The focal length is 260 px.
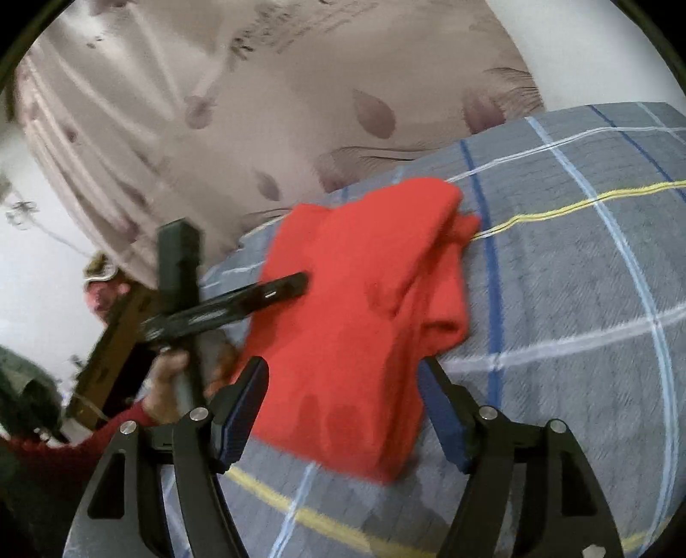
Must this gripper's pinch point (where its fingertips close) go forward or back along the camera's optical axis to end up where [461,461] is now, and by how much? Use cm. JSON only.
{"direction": "back", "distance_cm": 6.9}

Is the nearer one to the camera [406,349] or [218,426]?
[218,426]

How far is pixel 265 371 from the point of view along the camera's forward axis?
0.11 meters

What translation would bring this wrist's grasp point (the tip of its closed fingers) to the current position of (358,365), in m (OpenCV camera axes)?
(0.008, 0.005, 0.015)

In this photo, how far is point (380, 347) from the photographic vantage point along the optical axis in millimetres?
144

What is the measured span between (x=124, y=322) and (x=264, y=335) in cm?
117.3

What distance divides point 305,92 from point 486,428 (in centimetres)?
41.4

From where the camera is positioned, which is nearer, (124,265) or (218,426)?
(218,426)

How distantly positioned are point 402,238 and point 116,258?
129.5 cm

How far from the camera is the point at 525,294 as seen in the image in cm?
13.3

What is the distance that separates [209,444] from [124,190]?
0.91 meters

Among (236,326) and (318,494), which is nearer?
(318,494)

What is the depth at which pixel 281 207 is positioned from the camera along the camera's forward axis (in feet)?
1.81

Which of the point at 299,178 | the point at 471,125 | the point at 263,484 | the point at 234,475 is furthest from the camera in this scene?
the point at 299,178

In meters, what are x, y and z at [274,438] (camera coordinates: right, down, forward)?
(-0.046, 0.102, 0.158)

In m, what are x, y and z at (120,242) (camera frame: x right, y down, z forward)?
(-1.013, -0.221, 0.879)

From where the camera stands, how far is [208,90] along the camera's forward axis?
1.082 feet

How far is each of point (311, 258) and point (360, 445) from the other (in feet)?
0.56

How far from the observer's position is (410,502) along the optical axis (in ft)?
0.32

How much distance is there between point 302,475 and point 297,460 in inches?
0.52

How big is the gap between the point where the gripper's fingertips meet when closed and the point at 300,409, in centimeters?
5.2

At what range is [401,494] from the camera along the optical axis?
0.10 metres

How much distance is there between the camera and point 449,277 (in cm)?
16.1

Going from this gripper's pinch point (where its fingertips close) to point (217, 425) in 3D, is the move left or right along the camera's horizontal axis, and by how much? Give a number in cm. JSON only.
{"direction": "left", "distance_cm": 3.8}

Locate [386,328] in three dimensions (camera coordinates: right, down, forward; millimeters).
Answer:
(26, 22, 152)

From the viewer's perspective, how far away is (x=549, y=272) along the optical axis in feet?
0.42

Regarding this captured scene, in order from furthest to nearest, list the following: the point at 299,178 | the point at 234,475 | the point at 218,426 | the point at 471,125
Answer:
1. the point at 299,178
2. the point at 471,125
3. the point at 234,475
4. the point at 218,426
